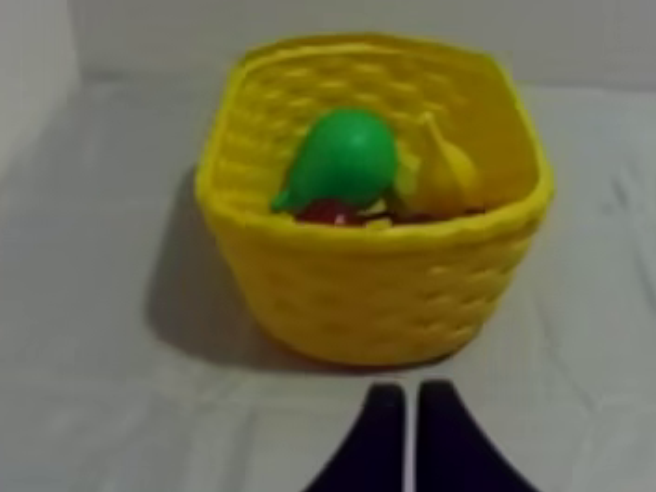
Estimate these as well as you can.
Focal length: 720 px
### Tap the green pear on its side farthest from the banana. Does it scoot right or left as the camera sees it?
right

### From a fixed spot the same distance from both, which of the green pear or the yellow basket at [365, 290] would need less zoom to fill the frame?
the yellow basket

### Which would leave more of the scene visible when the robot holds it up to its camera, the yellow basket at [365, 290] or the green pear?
the green pear

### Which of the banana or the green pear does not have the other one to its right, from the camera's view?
the banana

